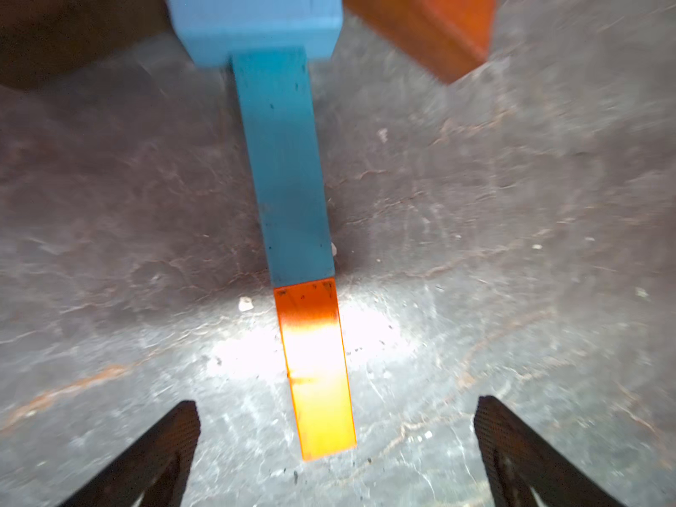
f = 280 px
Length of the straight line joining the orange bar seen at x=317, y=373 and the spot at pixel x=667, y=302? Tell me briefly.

About 0.248 meters apart.

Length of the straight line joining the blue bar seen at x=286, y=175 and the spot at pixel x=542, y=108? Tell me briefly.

About 0.144 meters apart.

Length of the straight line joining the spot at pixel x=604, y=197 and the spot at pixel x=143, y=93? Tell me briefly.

About 0.251 meters apart.

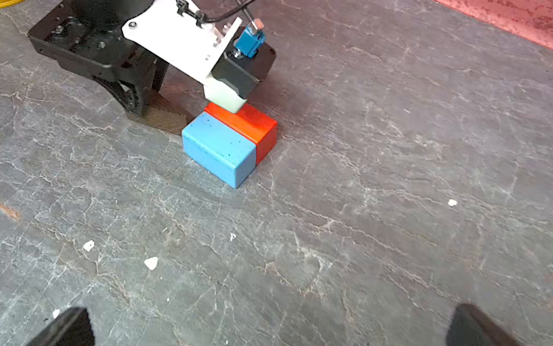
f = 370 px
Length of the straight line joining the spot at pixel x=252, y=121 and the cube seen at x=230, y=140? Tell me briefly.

About 0.026 meters apart.

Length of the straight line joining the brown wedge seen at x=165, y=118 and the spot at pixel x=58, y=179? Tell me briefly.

About 0.100 meters apart.

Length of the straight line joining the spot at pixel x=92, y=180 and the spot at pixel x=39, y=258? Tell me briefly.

About 0.064 meters apart.

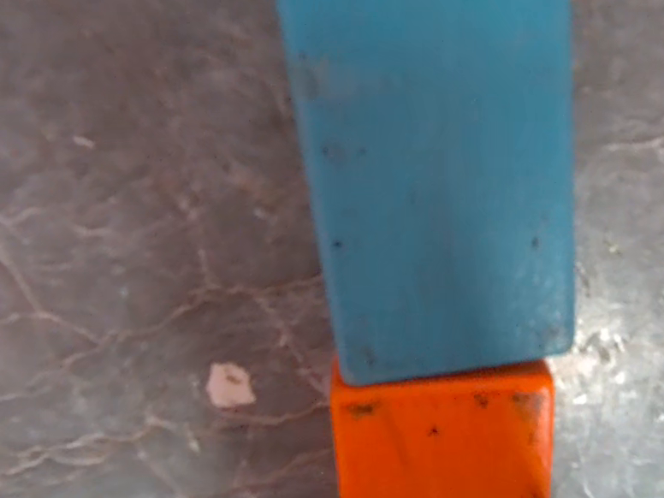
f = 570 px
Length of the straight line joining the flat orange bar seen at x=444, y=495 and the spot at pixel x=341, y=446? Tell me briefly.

About 0.015 meters apart.

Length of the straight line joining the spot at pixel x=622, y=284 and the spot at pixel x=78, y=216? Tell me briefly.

About 0.075 meters apart.

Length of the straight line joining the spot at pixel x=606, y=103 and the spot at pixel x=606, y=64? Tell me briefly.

About 0.005 meters apart.

